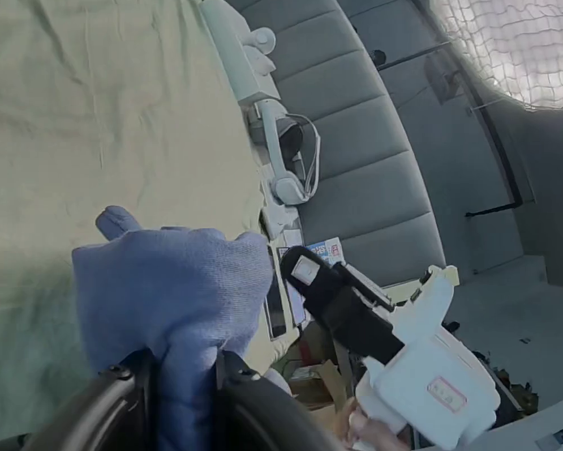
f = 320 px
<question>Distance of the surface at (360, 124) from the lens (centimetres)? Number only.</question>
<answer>82.5</answer>
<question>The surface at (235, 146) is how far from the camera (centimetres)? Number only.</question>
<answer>59.0</answer>
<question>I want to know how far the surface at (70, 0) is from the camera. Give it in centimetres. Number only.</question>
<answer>24.1</answer>
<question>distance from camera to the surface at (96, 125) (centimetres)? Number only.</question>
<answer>24.9</answer>
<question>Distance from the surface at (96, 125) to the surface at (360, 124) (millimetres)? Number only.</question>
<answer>711</answer>
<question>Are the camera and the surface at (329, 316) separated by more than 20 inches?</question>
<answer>no</answer>
